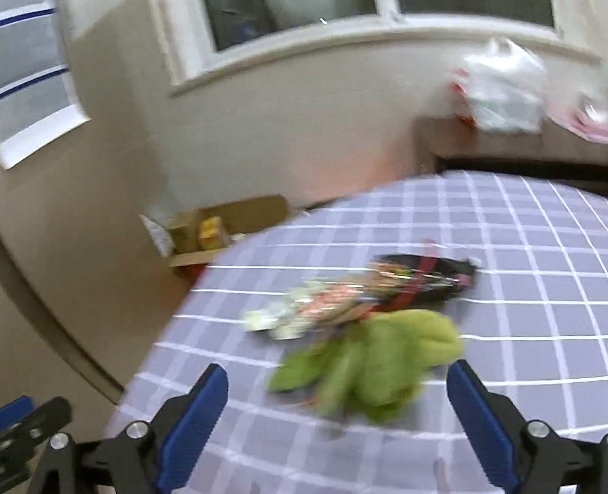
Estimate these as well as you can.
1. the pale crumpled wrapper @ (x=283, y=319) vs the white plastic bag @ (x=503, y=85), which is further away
the white plastic bag
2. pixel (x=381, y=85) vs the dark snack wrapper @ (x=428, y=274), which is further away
pixel (x=381, y=85)
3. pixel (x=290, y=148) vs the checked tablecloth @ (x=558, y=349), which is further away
pixel (x=290, y=148)
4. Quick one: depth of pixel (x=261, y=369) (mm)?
189 mm
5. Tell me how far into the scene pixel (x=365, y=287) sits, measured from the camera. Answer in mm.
201 mm
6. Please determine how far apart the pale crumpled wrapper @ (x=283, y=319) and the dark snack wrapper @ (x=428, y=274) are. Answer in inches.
4 in
